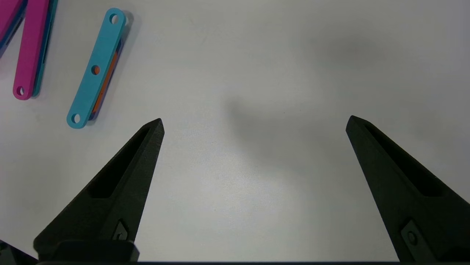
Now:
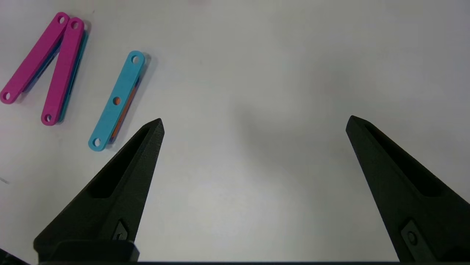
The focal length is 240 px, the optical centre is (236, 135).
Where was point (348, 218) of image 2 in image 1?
[365, 203]
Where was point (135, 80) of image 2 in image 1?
[115, 44]
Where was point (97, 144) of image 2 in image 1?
[76, 120]
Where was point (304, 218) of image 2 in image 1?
[314, 204]
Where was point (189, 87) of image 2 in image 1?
[179, 51]
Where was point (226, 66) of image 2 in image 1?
[223, 25]
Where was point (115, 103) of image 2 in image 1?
[94, 72]
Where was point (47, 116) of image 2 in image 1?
[20, 89]
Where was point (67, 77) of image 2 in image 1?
[37, 42]
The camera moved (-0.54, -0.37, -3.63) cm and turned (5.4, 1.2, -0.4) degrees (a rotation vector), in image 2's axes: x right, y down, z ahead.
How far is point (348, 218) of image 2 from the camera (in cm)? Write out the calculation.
In image 1: (365, 203)
Lens distortion: small
With the camera's turn undone = (365, 203) rotated by (-5.4, -1.2, 0.4) degrees = (362, 228)
Disparity in x = 362 − 348 = 14 px
Pixels from centre = 362 − 236 = 126 px
Depth = (focal length × move right − pixels from centre × move ahead) / disparity = (240 × (-0.54) − 126 × (-3.63)) / 14 = (-129.6 − (-457.38)) / 14 = 327.78 / 14 = 23.4 cm
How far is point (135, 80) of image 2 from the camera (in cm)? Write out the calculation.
In image 1: (115, 44)
Lens distortion: small
With the camera's turn undone = (115, 44) rotated by (-5.4, -1.2, 0.4) degrees = (113, 67)
Disparity in x = 113 − 135 = -22 px
Pixels from centre = 113 − 236 = -123 px
Depth = (focal length × move right − pixels from centre × move ahead) / disparity = (240 × (-0.54) − (-123) × (-3.63)) / (-22) = (-129.6 − 446.49) / (-22) = -576.09 / (-22) = 26.2 cm
